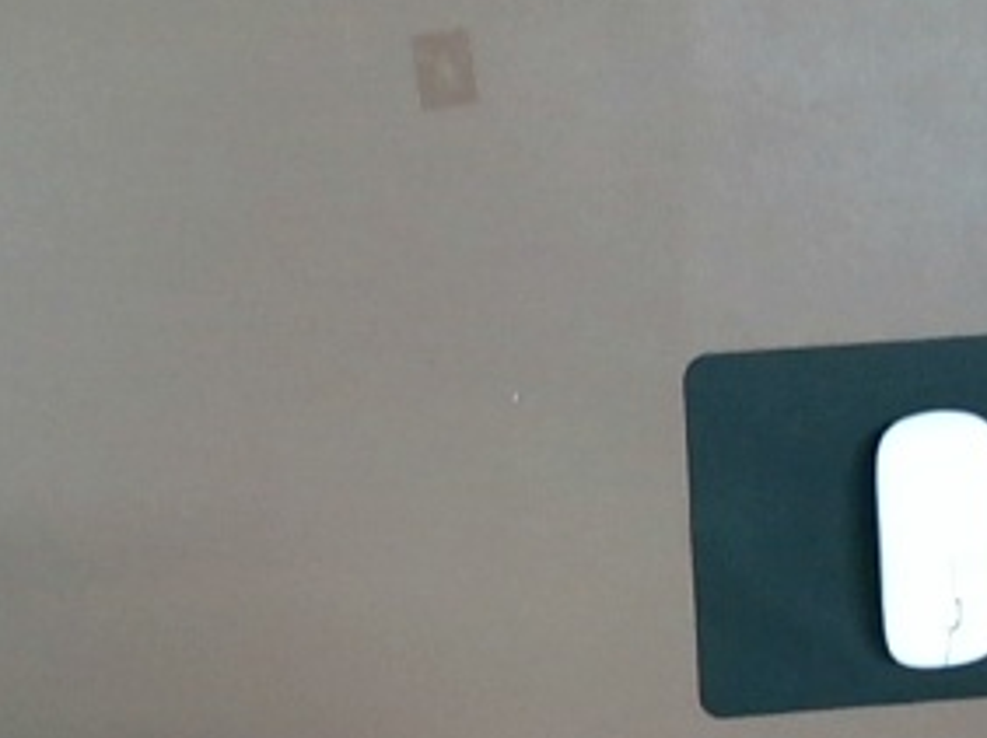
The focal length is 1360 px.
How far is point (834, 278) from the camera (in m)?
0.572
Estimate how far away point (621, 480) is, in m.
0.588
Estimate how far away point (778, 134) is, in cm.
55.8
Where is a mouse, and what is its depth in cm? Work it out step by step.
Pixel: (943, 459)
Opposite edges: (940, 410), (954, 665)
Span in the image = sqrt((954 - 940)^2 + (665 - 410)^2) = 255 px
Real span: about 11.4 cm
Distance = focal length * real span / span in the image = 1360 * 11.4 / 255 = 60.8 cm
